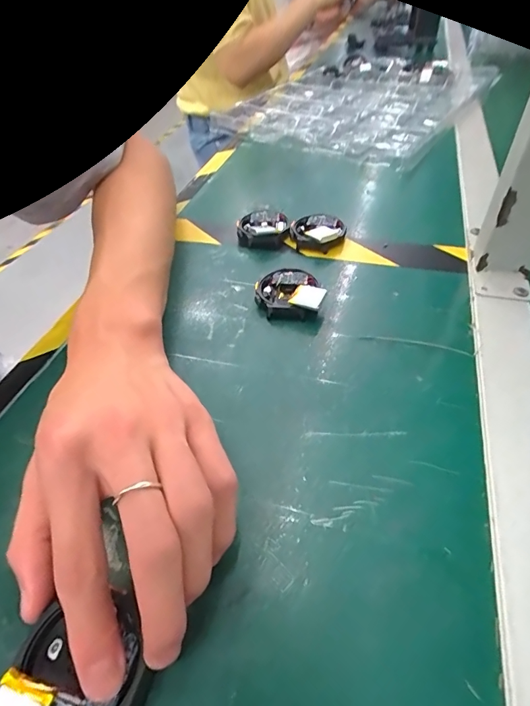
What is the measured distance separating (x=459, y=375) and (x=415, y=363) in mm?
27

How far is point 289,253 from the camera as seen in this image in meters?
0.37

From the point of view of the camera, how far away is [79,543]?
0.15 m

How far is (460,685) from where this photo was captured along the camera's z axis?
150 mm

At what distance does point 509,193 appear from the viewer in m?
0.29

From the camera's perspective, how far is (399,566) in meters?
0.18

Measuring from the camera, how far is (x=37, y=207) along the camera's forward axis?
0.34 m

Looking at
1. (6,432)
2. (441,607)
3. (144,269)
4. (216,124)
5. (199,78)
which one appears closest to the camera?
(441,607)

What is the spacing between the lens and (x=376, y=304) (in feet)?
1.01

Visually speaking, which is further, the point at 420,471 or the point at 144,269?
the point at 144,269

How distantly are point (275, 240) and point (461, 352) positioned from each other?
188mm

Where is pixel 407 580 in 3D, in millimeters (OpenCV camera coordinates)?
(62, 99, 175)

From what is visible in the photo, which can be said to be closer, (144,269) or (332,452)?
(332,452)

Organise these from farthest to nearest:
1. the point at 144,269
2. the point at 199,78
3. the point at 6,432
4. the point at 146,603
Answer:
the point at 199,78
the point at 144,269
the point at 6,432
the point at 146,603

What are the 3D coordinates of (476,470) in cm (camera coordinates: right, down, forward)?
(10.9, 6.1, 20.7)

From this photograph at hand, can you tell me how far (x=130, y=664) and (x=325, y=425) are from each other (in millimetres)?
140

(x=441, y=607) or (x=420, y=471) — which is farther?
(x=420, y=471)

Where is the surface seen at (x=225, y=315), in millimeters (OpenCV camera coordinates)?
(-30, -29, 302)

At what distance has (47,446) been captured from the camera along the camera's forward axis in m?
0.16

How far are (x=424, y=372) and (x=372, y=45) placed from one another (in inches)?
46.98

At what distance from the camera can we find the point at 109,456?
15.6 centimetres

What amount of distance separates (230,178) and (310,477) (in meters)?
0.78

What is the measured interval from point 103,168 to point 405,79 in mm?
731
